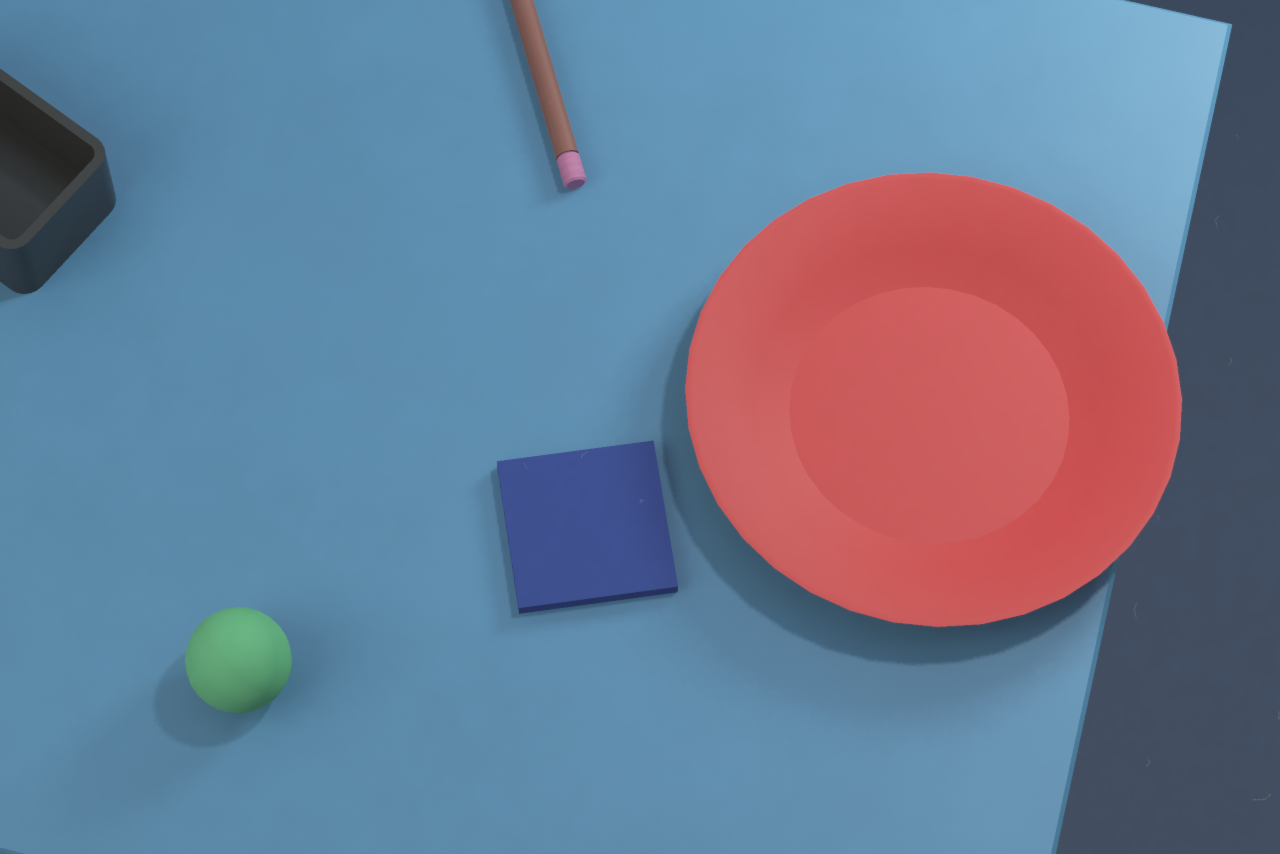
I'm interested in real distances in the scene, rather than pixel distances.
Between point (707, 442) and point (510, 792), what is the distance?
6.58 inches

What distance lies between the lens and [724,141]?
1665 mm

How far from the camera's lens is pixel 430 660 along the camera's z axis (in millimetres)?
1566

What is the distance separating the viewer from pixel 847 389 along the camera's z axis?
1.614m

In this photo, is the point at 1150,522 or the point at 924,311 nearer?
the point at 924,311

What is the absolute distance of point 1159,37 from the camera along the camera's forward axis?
169.0cm

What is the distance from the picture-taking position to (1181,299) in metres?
2.434

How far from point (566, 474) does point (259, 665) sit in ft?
0.521

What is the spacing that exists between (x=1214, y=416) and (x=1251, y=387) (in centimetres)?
3.2

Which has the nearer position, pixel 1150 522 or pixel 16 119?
pixel 16 119

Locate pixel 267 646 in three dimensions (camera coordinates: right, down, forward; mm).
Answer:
(-149, 88, 1526)

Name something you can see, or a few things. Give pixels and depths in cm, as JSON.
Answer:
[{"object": "plate", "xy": [933, 399], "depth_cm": 161.3}, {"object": "tile", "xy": [587, 527], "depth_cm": 158.4}]

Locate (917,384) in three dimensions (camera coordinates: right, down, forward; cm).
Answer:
(11.7, -1.8, 161.6)

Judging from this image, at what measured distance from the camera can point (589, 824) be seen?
154.0cm

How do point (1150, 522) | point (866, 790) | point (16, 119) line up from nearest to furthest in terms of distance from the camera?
1. point (866, 790)
2. point (16, 119)
3. point (1150, 522)

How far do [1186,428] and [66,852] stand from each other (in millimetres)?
1054

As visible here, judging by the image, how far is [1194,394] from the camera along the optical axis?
7.899 feet

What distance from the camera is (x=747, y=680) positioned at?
1.566 m
